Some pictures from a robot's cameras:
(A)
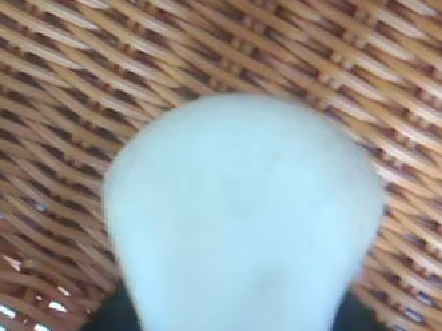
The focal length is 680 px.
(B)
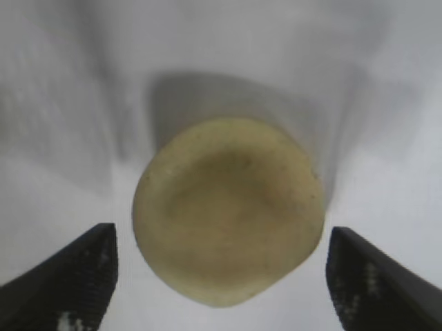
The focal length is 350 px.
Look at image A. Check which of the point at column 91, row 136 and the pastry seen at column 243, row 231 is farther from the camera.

point at column 91, row 136

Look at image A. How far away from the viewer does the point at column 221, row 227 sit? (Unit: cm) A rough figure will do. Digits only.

9

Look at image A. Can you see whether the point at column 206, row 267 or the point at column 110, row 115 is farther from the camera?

point at column 110, row 115

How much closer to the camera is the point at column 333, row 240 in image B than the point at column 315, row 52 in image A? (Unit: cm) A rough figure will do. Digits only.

3

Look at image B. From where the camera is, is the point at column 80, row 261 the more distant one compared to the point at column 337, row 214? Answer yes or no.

No.

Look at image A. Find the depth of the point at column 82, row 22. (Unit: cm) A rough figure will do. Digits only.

15

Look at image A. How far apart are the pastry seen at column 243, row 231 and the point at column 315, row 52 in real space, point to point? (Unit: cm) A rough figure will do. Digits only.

7

